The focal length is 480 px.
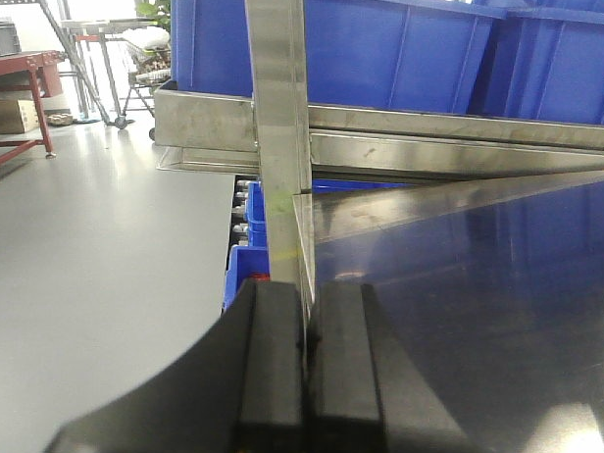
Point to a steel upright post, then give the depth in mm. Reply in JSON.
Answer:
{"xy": [279, 112], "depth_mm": 545}

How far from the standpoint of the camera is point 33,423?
4.032ft

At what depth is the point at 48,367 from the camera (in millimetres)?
1417

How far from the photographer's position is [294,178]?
580 mm

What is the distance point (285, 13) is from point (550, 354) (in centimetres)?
39.6

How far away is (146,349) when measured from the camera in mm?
1475

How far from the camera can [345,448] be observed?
7.4 centimetres

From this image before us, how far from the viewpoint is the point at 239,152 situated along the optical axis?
608mm

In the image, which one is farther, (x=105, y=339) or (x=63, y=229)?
(x=63, y=229)

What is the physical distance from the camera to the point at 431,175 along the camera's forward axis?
0.623 meters

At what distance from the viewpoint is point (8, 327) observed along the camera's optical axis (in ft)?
5.254

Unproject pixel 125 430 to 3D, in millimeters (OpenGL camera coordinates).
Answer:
(-22, -25, -61)

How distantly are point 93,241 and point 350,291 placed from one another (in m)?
2.270

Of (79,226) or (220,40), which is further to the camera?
(79,226)

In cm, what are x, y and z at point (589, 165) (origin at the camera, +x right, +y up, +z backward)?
(37.6, 8.1, -63.9)

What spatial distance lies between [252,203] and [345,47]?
2.162 feet

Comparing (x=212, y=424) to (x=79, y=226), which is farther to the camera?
(x=79, y=226)
